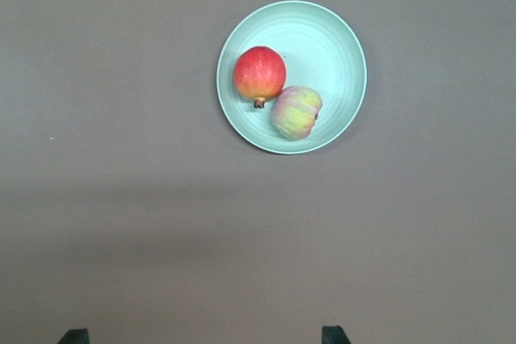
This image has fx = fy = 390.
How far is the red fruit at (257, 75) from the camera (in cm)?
54.2
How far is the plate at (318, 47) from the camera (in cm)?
57.6
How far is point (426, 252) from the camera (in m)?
0.651
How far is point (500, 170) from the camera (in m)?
0.626
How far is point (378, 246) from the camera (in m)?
0.652
